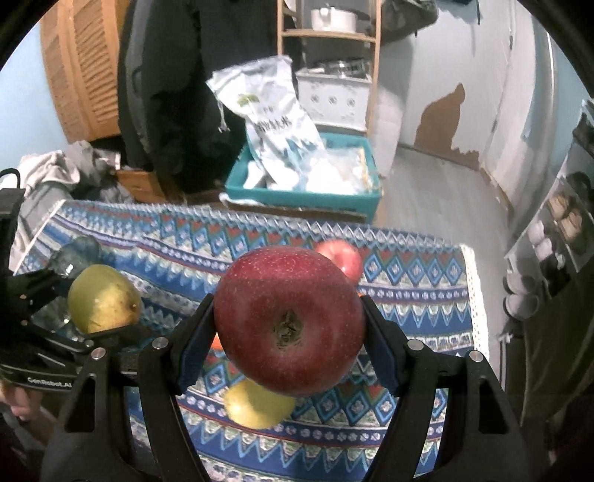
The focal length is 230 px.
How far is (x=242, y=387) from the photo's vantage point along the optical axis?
0.636 feet

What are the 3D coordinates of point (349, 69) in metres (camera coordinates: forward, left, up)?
(0.583, -0.207, 0.566)

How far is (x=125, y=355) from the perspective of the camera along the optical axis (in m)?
0.066

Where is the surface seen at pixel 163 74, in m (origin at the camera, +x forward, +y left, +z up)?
(0.406, 0.316, 0.423)

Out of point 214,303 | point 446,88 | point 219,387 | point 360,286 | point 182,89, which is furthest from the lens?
point 446,88

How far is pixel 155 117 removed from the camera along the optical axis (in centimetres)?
47.6

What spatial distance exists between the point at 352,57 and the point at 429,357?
904mm

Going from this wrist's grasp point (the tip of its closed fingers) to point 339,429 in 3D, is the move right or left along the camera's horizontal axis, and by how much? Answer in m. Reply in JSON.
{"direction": "right", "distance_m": 0.060}

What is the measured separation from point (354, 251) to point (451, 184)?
1.265 m

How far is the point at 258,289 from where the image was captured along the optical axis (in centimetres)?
8.7

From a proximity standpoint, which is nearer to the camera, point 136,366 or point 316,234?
point 136,366

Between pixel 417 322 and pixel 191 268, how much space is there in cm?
35.7

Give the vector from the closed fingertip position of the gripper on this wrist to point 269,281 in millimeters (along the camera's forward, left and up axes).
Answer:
(-42, 8, 20)

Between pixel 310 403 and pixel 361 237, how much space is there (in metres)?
0.258

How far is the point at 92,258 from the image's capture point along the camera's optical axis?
34.5 cm

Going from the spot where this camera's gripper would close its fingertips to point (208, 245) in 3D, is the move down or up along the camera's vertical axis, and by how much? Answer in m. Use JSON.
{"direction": "up", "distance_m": 0.027}

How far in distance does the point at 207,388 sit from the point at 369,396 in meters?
0.203

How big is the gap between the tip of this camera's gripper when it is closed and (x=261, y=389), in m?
0.130

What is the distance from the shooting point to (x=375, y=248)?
348 mm

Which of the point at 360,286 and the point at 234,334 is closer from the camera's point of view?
the point at 234,334

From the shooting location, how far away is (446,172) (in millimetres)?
1177

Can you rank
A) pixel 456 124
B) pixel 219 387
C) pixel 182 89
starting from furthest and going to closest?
pixel 456 124 → pixel 182 89 → pixel 219 387

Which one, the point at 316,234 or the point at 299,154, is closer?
the point at 316,234

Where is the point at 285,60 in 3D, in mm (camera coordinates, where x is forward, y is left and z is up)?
(457, 5, 461)

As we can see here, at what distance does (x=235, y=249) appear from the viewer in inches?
14.52

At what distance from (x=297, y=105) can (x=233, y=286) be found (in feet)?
1.962

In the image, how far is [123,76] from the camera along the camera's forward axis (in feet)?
1.421
